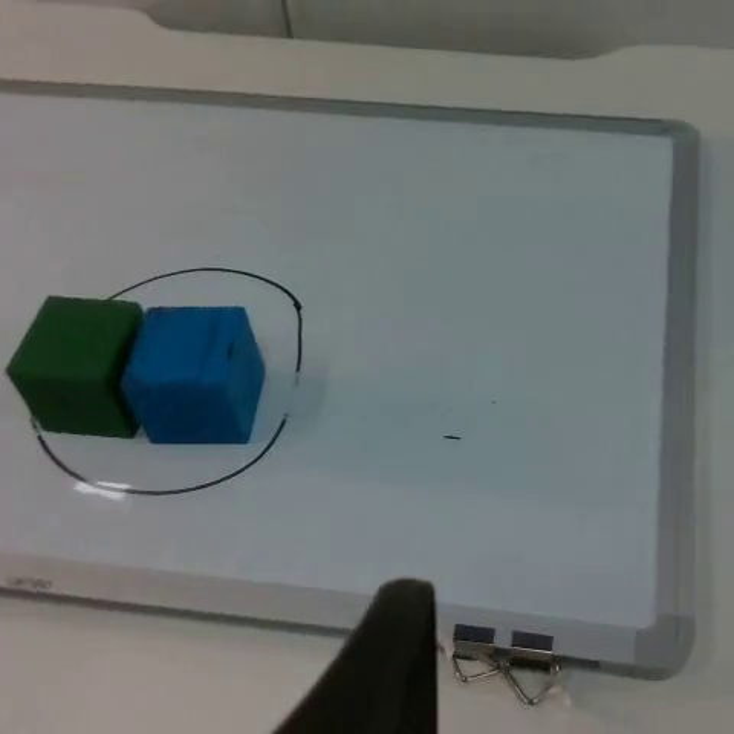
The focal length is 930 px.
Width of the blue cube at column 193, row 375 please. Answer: About 7.2 cm.
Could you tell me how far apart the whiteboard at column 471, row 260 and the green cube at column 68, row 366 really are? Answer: About 23.3 cm.
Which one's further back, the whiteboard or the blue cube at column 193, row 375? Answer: The whiteboard.
